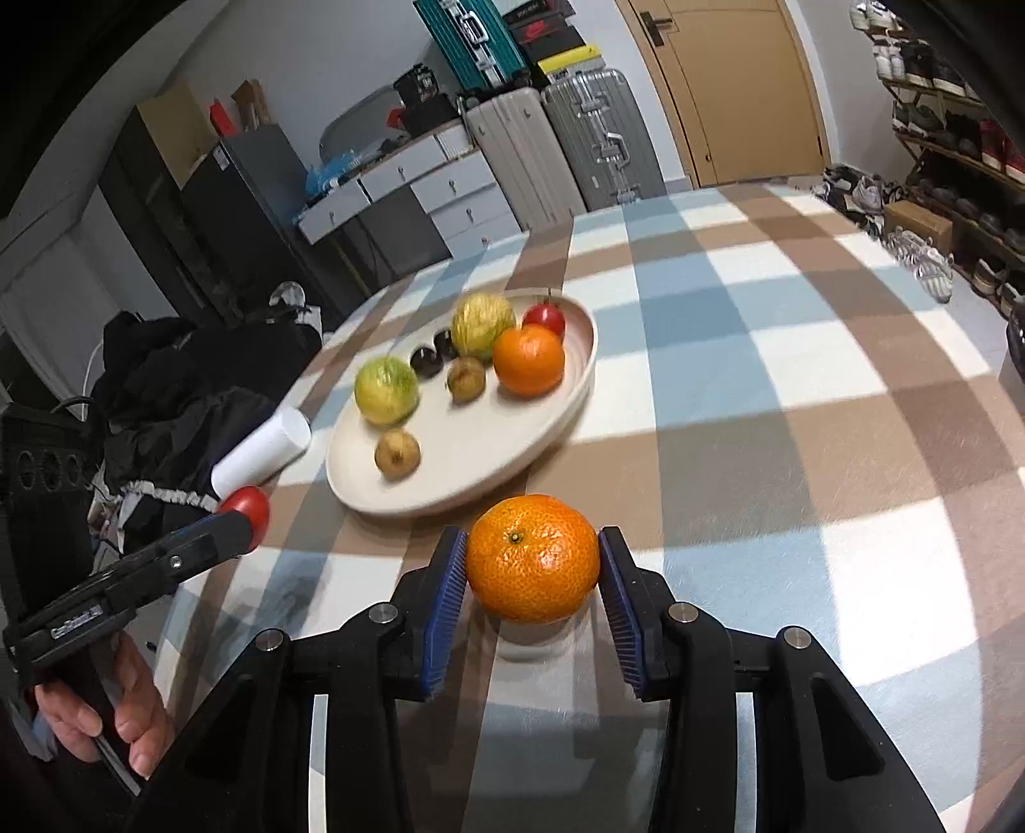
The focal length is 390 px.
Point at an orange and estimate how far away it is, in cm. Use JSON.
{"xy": [532, 550], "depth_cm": 10.3}
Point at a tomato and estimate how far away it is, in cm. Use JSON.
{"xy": [250, 502], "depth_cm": 14.1}
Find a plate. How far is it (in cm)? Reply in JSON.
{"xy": [475, 446], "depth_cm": 22.6}
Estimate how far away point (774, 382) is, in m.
0.171
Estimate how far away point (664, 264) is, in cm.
29.4
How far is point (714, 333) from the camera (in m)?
0.214
